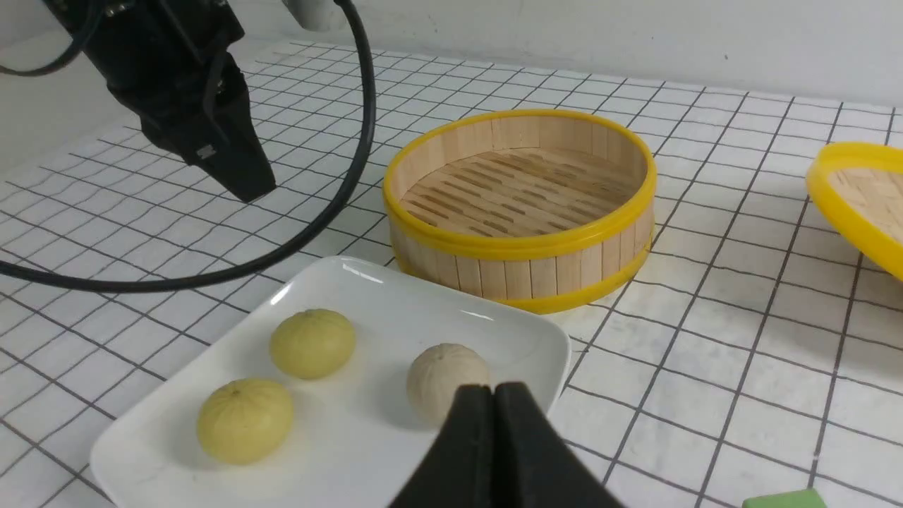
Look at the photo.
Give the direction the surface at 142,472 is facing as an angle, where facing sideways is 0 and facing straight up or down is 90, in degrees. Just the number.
84
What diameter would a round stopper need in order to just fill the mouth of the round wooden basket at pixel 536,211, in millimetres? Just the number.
211
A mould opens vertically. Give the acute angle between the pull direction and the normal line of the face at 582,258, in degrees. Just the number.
86
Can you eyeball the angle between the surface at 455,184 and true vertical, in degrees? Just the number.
77
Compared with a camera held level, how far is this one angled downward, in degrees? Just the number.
34
